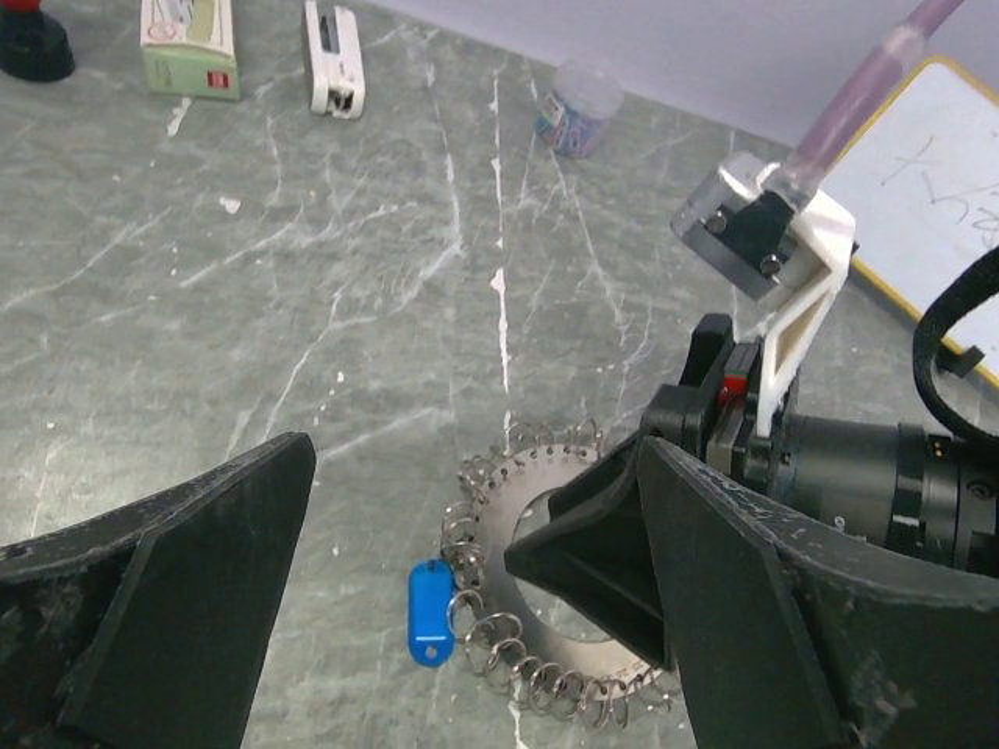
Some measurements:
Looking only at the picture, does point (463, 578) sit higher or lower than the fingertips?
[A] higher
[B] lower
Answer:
B
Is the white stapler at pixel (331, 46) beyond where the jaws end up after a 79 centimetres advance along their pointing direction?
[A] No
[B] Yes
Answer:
A
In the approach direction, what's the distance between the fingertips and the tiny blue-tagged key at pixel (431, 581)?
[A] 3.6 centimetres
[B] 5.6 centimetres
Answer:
A
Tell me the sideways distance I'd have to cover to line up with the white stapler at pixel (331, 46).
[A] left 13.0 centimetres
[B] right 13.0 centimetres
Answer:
A
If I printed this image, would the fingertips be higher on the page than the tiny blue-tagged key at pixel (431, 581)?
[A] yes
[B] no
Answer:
A
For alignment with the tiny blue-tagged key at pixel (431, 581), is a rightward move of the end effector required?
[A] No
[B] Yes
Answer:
A
